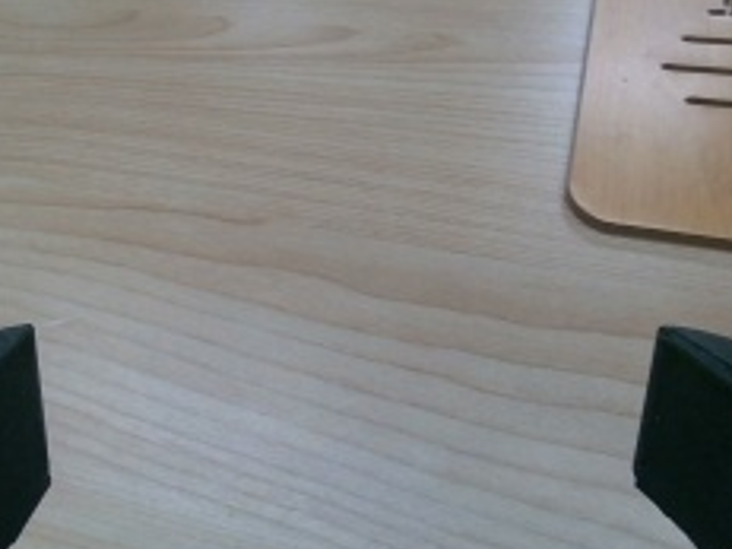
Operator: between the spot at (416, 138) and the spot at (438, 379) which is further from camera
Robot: The spot at (416, 138) is further away.
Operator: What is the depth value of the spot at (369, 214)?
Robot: 8.1 inches, roughly.
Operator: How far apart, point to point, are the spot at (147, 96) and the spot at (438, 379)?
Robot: Roughly 5.9 inches.
